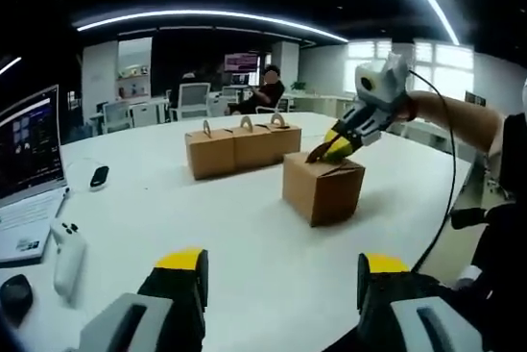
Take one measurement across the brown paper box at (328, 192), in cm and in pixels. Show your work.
Real size ≈ 12.5 cm
Edges: (283, 185), (358, 197)
Size in the image = √((358 − 283)² + (197 − 185)²) = 76 px
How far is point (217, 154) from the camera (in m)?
0.414
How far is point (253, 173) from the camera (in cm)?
45.1
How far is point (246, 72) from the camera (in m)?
3.135
